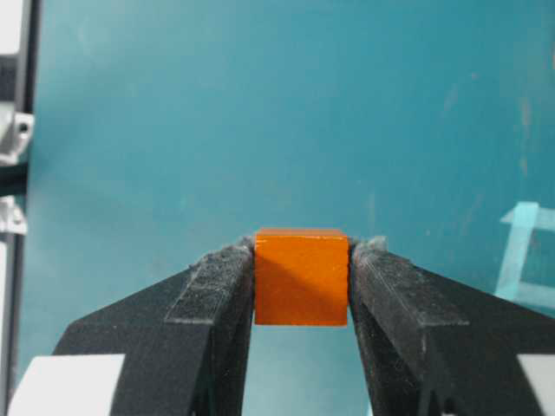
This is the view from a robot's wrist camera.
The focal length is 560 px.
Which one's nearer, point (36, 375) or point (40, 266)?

point (36, 375)

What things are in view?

An orange block between two black gripper fingers, a blue-green surface with pale tape strips on the right, and a metal rail along the left edge.

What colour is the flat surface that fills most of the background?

Teal blue

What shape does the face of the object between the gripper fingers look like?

Square

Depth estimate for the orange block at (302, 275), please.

5.3 inches

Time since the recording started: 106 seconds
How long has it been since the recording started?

It has been 106 seconds since the recording started.

